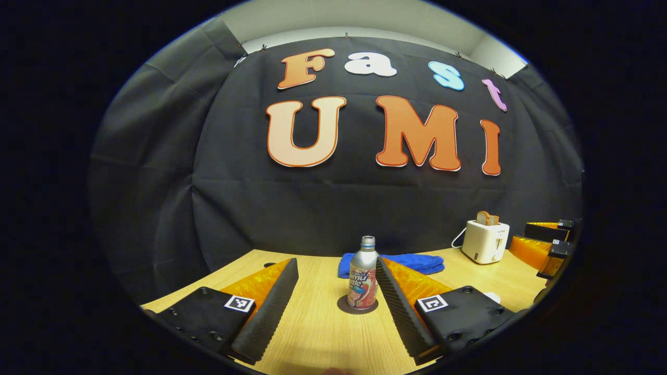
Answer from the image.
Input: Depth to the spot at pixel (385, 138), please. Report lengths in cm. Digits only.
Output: 57
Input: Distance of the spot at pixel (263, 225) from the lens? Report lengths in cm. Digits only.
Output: 61
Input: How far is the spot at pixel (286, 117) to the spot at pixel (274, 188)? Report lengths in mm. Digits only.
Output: 339
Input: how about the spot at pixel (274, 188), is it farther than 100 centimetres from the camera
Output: no
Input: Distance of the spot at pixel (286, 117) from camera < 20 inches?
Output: no
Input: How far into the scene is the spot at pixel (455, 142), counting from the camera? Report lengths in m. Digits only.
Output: 0.53
